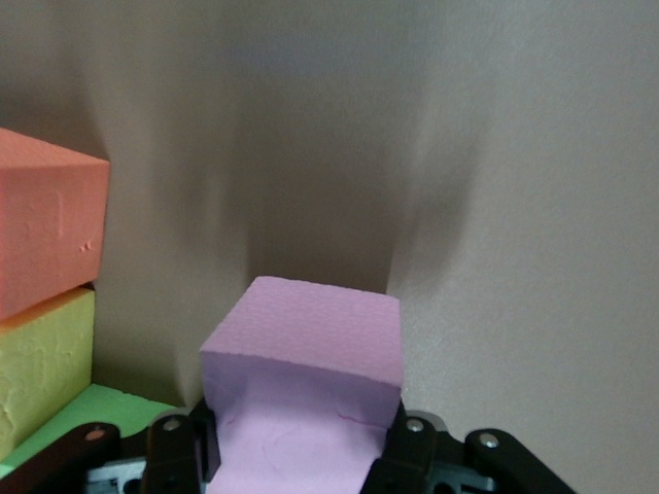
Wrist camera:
The z-distance from the camera to point <443, 275> is 0.18 m.
The distance from the camera to point <383, 73> comes out to 0.17 m.
A string stretched from point <443, 275> to point <158, 98> would measure 0.15 m.
Point <97, 155> is farther from the camera than point <208, 431> by 0.07 m.
The estimated depth of point <290, 162> from the camera is 0.18 m.
The camera sees point <53, 146> at a depth of 0.19 m.
